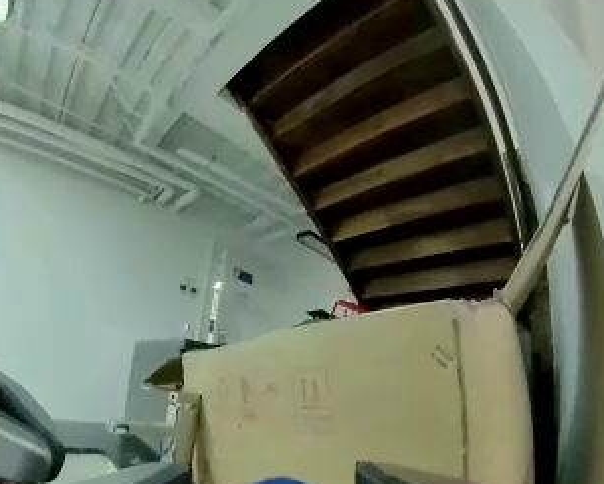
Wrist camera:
Input: Work out which of the spot at 272,141 and the spot at 383,108 is closer to the camera.
Output: spot at 383,108
Input: depth of the spot at 321,292
Give it in metres. No need to be exact.
Output: 3.7
Input: is the spot at 185,274 behind the spot at 313,294 depth-wise
Output: no
Input: What depth does the camera see the spot at 280,215 at, in metres? No need to be exact.
Output: 3.3
Input: how far away is the spot at 272,141 from the spot at 383,108
Give it in metres. No need to be exact.
Output: 0.7
Input: How far would I have to move to get from the spot at 302,118 to the spot at 185,274 in a straight line, in metres? No need to be exact.
Output: 1.9
Input: What distance is the spot at 302,118 from the camera at, in metres? No need to be exact.
Output: 1.9
